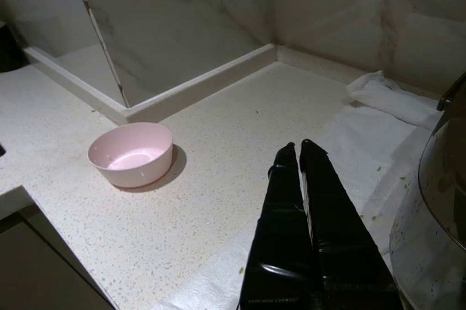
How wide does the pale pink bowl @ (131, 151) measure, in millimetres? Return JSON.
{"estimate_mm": 117}
